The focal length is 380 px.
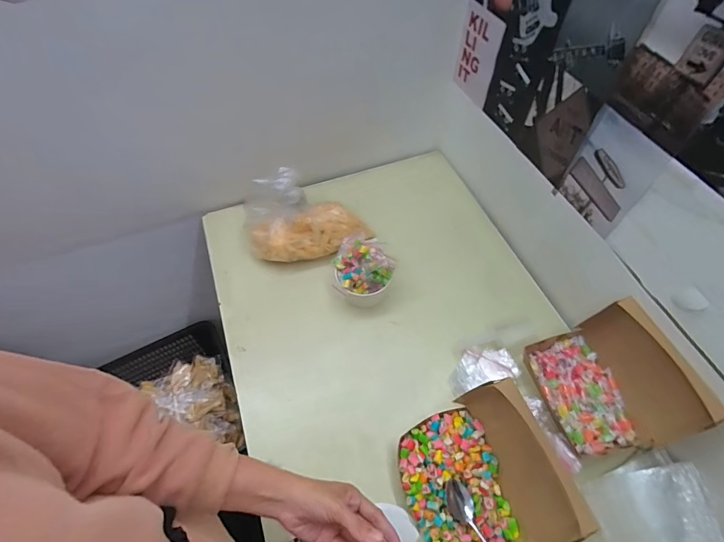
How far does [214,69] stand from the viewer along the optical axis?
0.67 metres

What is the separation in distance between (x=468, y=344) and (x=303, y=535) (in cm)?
39.2

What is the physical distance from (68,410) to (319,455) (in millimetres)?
362

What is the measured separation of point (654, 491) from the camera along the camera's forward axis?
0.54m

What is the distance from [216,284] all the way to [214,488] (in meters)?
0.43

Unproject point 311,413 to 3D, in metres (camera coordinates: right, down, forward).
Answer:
(-0.083, 0.235, 0.626)

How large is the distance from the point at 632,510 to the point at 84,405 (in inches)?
26.95

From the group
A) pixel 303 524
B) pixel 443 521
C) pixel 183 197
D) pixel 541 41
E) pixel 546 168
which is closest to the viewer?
pixel 303 524

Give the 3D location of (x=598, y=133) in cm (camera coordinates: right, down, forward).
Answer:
(32.1, -18.7, 51.9)

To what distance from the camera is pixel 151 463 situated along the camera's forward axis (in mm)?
367

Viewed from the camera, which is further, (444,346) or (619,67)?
(444,346)

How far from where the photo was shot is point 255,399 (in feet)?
2.09

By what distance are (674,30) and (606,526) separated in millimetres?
617

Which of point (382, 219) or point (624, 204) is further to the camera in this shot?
point (382, 219)

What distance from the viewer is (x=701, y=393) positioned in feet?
1.55

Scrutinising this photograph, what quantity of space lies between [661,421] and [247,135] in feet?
2.82

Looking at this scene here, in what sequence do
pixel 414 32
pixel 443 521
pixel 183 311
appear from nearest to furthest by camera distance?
1. pixel 443 521
2. pixel 414 32
3. pixel 183 311

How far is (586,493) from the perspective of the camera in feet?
1.80

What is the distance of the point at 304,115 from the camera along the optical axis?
2.618ft

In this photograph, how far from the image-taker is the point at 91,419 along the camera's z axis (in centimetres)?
34.1

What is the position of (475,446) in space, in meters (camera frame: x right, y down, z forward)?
(0.164, 0.255, 0.552)

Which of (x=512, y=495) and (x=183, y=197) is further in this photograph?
(x=183, y=197)

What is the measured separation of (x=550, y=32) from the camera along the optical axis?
54.3cm
